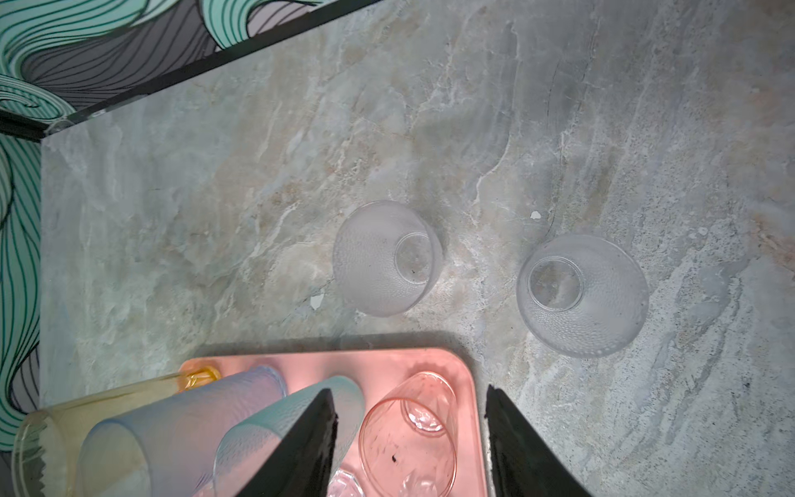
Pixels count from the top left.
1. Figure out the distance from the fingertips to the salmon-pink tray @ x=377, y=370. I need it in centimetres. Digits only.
21.5
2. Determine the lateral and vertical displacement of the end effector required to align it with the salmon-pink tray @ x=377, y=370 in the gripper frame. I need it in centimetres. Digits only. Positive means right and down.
-3.1, 15.4
